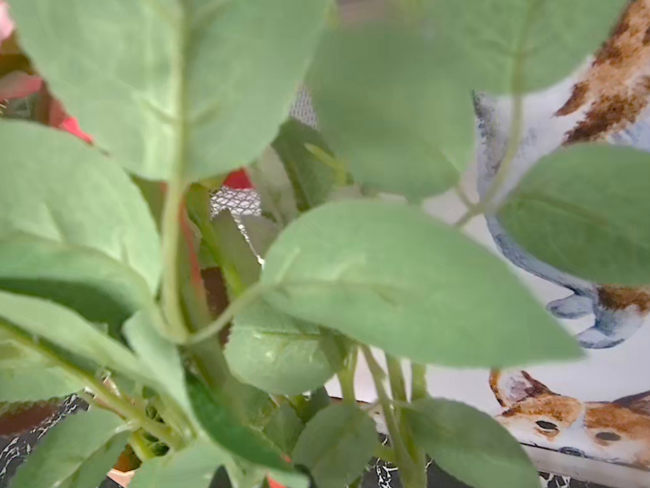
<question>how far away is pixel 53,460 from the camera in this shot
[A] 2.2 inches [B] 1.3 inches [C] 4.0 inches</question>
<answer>C</answer>
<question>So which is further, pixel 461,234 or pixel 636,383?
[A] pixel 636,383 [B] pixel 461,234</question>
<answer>A</answer>
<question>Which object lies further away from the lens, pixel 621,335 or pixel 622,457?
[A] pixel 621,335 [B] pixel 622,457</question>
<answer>B</answer>
